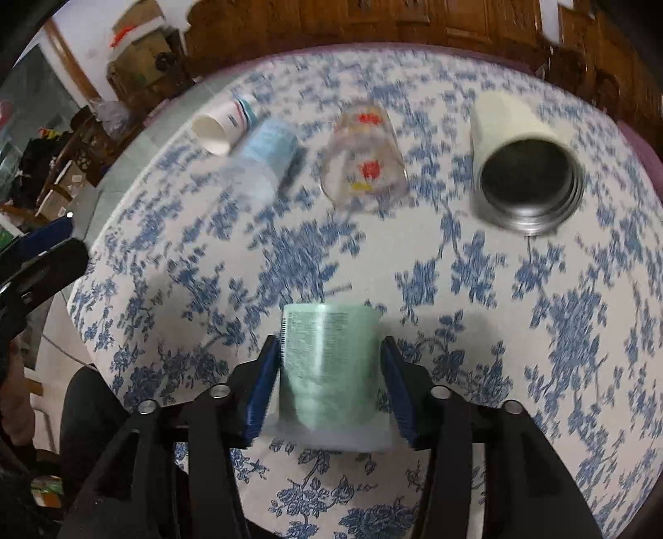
Quick one: depth of the pale green translucent plastic cup at (330, 365)? Measure in inches. Answer in a sentence.
Looking through the camera, the pale green translucent plastic cup at (330, 365) is about 4.0 inches away.
Who's farther from the camera here, the spot at pixel (405, 287) or the spot at pixel (419, 454)? Answer in a sentence.
Given the spot at pixel (405, 287) and the spot at pixel (419, 454), the farther one from the lens is the spot at pixel (405, 287).
Is it the case that the spot at pixel (541, 260) lies farther from the camera than the spot at pixel (381, 98)? Yes or no?
no
Identify the one closer to the camera: the spot at pixel (451, 96) or the spot at pixel (499, 327). Answer in a sentence.
Of the spot at pixel (451, 96) and the spot at pixel (499, 327), the camera is closer to the spot at pixel (499, 327).
How far into the scene is the spot at pixel (527, 318), counting from the camera? Measure in inches. Answer in a sentence.
The depth at the spot at pixel (527, 318) is 5.5 inches.
Between the spot at pixel (405, 287) and the pale green translucent plastic cup at (330, 365), how far is it? Measure in inches. Answer in a sentence.
The distance from the pale green translucent plastic cup at (330, 365) to the spot at pixel (405, 287) is 3.6 inches.
